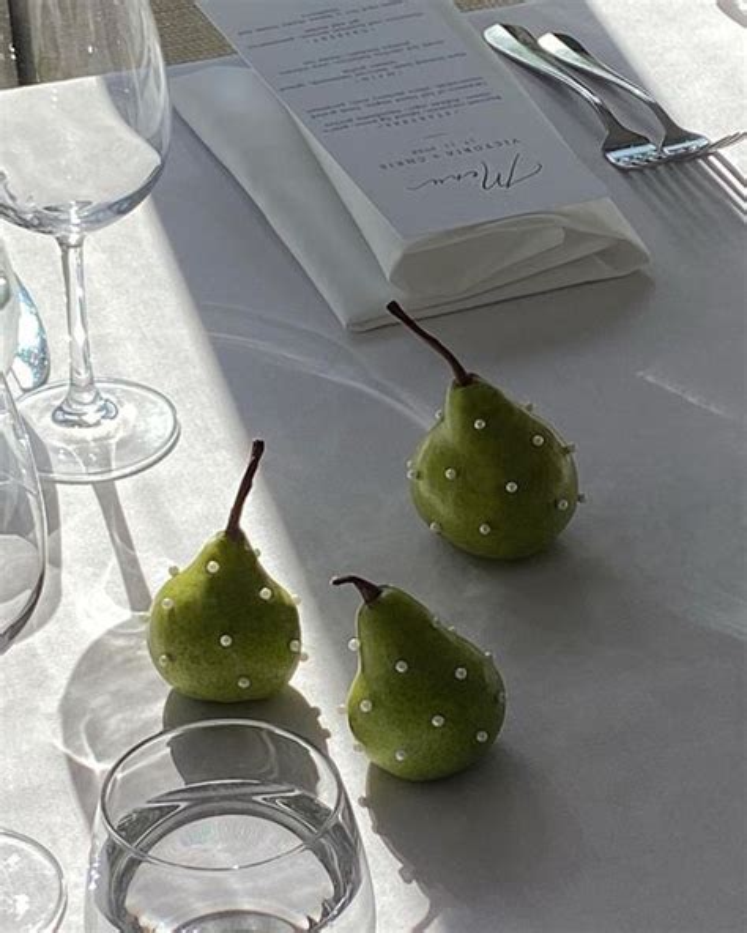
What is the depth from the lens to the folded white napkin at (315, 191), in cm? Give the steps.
Edges: (171, 84), (647, 263)
Physical span across the line of sight ≈ 25.2 cm
Span in the image = √((647 − 171)² + (263 − 84)²) = 509 px
Focal length ≈ 2420 px
Depth = focal length × physical span / span in the image = 2420 × 25.2 / 509 = 119.8 cm
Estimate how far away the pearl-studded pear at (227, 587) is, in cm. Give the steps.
Edges: (251, 445), (295, 671)
Physical span across the line of sight ≈ 8.7 cm
Span in the image = √((295 − 251)² + (671 − 445)²) = 230 px
Depth = focal length × physical span / span in the image = 2420 × 8.7 / 230 = 91.5 cm
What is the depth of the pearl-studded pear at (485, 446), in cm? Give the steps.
Edges: (389, 312), (576, 465)
Physical span across the line of sight ≈ 9.9 cm
Span in the image = √((576 − 389)² + (465 − 312)²) = 242 px
Depth = focal length × physical span / span in the image = 2420 × 9.9 / 242 = 99.0 cm
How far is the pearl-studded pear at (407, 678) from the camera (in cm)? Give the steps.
Edges: (405, 591), (406, 781)
Physical span across the line of sight ≈ 6.9 cm
Span in the image = √((406 − 405)² + (781 − 591)²) = 190 px
Depth = focal length × physical span / span in the image = 2420 × 6.9 / 190 = 87.9 cm
